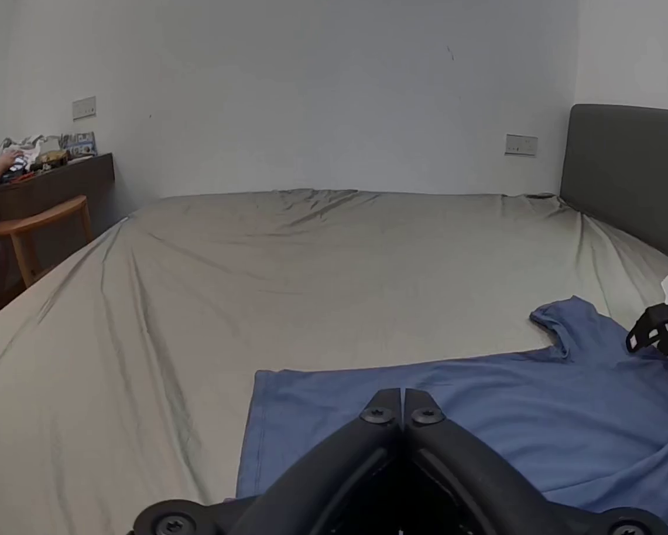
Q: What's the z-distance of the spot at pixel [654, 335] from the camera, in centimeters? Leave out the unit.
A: 33.5
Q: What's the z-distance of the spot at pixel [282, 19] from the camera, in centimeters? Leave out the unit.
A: 114.4
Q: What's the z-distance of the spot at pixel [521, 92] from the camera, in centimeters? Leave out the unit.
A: 122.0
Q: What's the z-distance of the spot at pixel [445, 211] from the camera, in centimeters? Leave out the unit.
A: 117.6
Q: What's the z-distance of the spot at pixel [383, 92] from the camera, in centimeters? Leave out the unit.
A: 126.9
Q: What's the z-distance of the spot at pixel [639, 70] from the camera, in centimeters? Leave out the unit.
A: 74.6
